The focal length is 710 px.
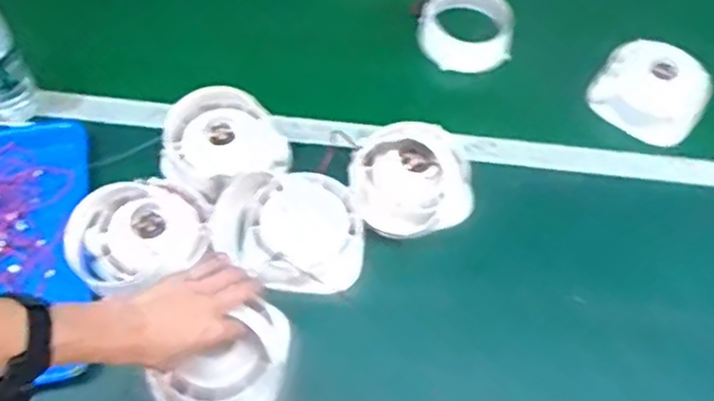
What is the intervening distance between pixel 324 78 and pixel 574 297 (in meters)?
0.559

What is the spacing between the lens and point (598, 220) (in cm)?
94.6

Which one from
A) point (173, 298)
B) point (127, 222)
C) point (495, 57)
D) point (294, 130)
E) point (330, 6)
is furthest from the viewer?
point (330, 6)

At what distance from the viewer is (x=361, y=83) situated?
123.1 cm

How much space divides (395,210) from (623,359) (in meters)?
0.419

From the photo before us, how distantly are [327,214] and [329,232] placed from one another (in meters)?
0.022

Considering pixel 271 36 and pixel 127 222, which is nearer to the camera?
pixel 127 222

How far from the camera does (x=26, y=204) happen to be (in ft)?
2.777

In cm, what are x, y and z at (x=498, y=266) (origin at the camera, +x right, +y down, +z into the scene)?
(19.5, 9.1, 97.2)

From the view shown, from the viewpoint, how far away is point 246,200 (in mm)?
830

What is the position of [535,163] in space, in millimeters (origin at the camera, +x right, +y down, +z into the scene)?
(231, -48, 915)

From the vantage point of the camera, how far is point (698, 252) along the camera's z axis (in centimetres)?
95.4

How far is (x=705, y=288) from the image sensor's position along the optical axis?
962 millimetres

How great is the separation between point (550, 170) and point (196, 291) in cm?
48.8

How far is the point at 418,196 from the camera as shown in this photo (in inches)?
32.55

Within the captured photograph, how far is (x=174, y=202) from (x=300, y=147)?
17.9cm

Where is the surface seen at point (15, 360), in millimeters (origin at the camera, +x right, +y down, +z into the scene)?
(-242, 114, 500)

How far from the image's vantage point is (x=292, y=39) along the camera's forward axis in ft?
3.995

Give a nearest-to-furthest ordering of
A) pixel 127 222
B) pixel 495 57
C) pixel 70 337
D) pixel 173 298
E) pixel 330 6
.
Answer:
pixel 70 337
pixel 173 298
pixel 127 222
pixel 495 57
pixel 330 6

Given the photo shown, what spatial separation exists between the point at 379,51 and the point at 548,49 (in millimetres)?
281

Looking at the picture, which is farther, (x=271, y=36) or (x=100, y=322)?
(x=271, y=36)

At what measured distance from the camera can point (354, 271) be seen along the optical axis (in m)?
0.819
